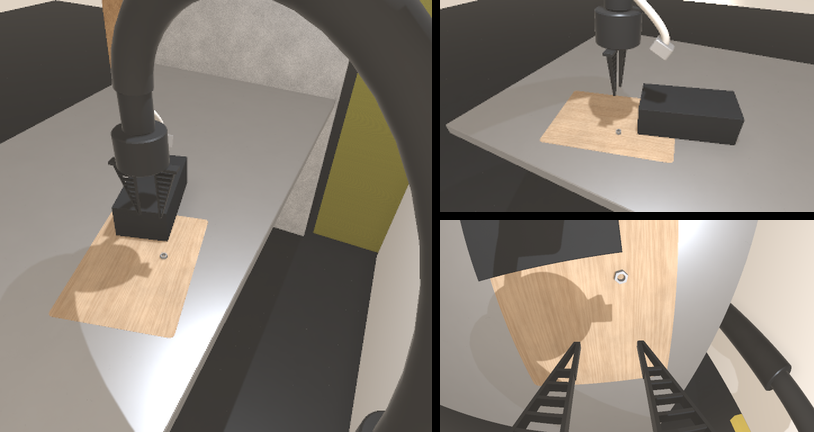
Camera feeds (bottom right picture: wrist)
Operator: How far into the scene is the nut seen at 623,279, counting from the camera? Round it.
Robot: Approximately 8 in.
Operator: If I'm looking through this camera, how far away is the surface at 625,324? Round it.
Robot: Approximately 10 in.
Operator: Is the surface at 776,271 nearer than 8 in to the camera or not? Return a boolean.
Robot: False
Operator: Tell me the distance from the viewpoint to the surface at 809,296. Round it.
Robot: Approximately 14 in.
